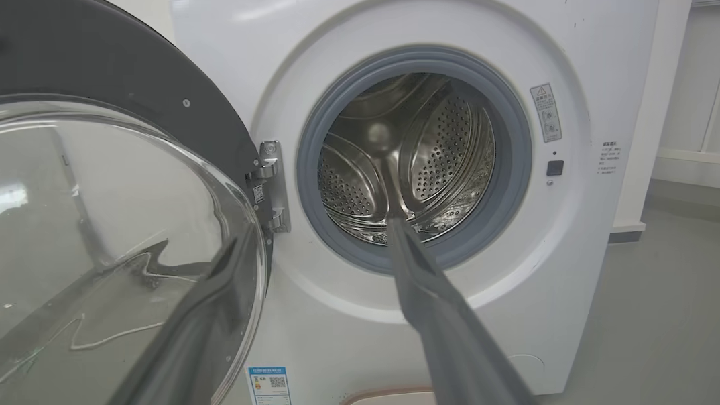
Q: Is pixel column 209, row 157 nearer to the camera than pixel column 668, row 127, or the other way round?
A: Pixel column 209, row 157.
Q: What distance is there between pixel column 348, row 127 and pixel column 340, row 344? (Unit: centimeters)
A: 51.2 cm.
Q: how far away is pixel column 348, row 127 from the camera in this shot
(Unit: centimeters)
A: 83.2 cm.
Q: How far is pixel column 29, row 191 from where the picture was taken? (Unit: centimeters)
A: 21.9 cm.
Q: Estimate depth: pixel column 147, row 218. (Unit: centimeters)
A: 28.8 cm.
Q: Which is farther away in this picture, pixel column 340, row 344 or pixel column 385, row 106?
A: Pixel column 385, row 106.
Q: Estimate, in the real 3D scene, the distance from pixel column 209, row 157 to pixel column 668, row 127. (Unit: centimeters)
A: 191.7 cm.
